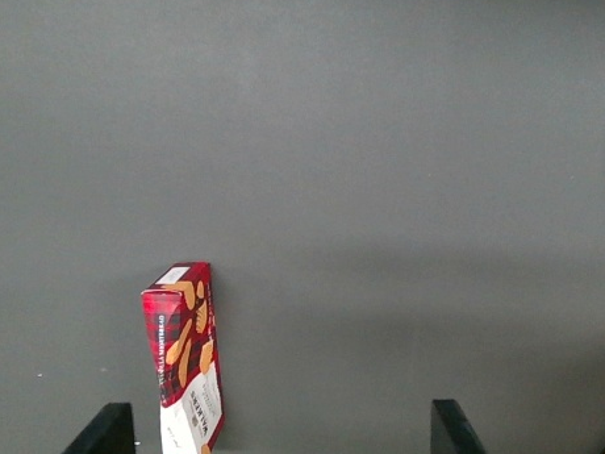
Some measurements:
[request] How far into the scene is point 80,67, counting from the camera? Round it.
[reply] 57cm
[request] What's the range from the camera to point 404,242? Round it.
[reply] 59cm
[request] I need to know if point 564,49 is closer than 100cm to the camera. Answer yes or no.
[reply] yes
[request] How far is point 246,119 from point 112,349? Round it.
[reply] 33cm
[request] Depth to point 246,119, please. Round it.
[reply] 57cm
